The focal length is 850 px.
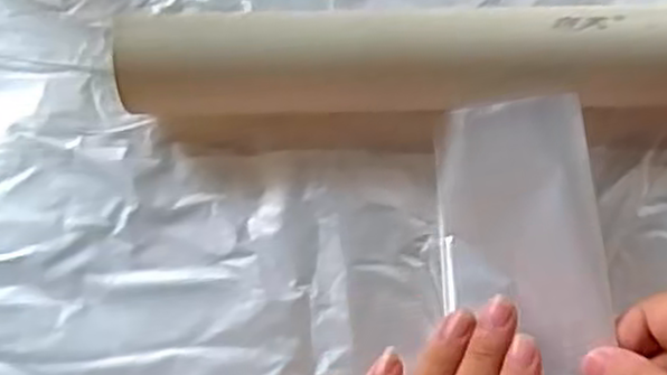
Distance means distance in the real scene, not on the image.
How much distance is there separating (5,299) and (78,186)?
2.03 inches

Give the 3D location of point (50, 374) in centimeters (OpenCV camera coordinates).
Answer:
(-10.7, 7.1, 33.6)

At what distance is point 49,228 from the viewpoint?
0.349m

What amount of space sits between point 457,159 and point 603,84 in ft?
0.208

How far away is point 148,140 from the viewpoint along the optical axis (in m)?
0.356

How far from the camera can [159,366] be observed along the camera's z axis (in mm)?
331

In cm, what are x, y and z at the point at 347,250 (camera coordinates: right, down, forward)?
(0.6, 2.4, 33.0)

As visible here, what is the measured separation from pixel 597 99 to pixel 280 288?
5.63 inches

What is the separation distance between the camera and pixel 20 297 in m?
0.345

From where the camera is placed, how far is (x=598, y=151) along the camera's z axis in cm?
33.0

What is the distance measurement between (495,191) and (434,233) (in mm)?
32

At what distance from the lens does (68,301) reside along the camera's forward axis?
13.46 inches

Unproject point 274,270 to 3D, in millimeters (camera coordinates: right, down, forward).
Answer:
(-22, 32, 336)

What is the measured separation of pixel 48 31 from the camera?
1.232ft

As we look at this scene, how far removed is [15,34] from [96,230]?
0.317 ft

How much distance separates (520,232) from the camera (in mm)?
309

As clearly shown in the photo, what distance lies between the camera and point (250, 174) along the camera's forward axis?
34.6 cm

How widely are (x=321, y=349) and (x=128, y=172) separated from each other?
0.107 metres
